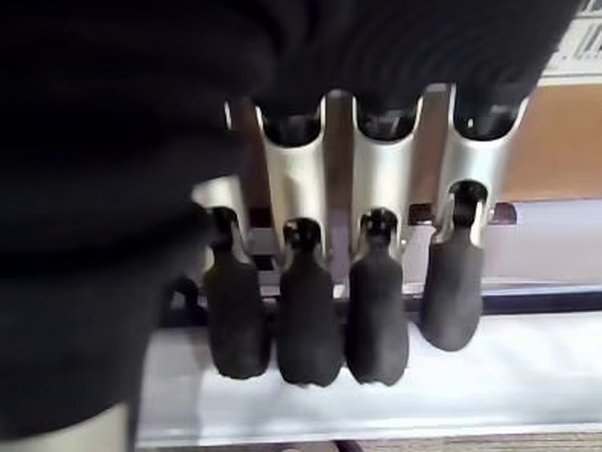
> Distance of the spot at pixel (259, 367) from the lens? Round it. Tell me briefly.
The spot at pixel (259, 367) sits about 11 centimeters away.
> Need depth of the spot at pixel (38, 370) from the camera. Round it. Tell me briefly.
Its depth is about 6 centimeters.
> Which lies at the greater depth: the spot at pixel (552, 29) or the spot at pixel (493, 422)? Tell me briefly.
The spot at pixel (493, 422) lies farther out.
> Tell me how far into the scene the spot at pixel (213, 137) sits, measured from the camera. Round it. Tell me briefly.
Estimated at 7 centimeters.
> Tell me: the spot at pixel (145, 443) or the spot at pixel (189, 174), which is nearer the camera? Tell me briefly.
Looks like the spot at pixel (189, 174).
> What is the Euclidean distance between the spot at pixel (145, 443) and the spot at pixel (493, 422)? Round it. Tell me briefly.
I get 9 centimeters.
> Measure how far the spot at pixel (213, 137) and the spot at pixel (552, 29) are from each other. Round it. Tell me briefly.
Around 5 centimeters, point to point.
